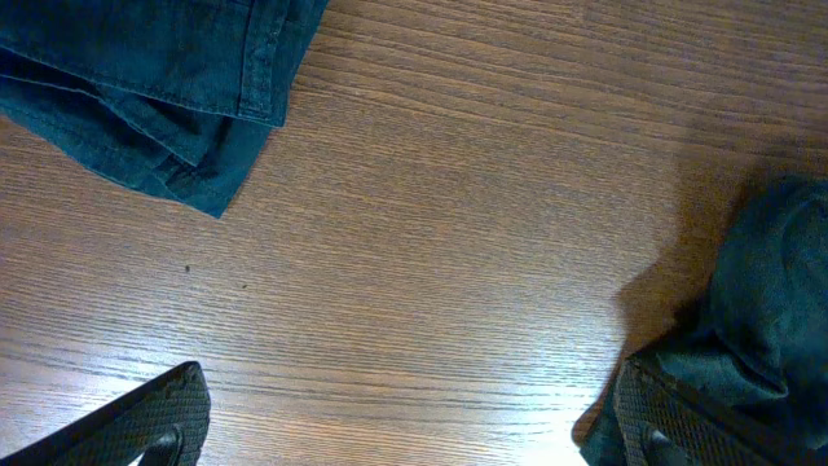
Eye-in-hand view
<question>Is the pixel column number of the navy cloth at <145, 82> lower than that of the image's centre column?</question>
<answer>Yes.</answer>
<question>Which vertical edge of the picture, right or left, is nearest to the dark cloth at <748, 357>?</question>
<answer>Right.</answer>
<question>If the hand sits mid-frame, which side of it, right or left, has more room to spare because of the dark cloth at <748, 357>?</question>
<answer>Left.</answer>
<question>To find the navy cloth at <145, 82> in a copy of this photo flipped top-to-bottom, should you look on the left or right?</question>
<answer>Left.</answer>
